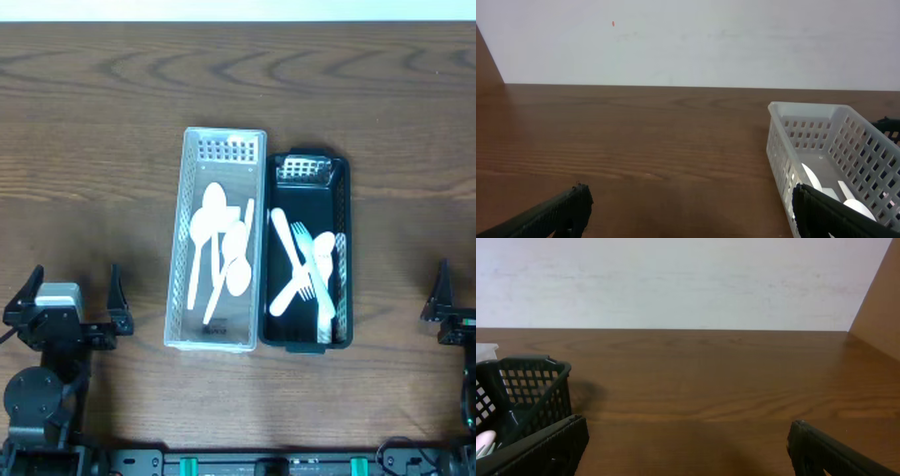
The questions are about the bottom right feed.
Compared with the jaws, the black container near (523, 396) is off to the left.
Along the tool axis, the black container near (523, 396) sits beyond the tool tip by 18.8 centimeters.
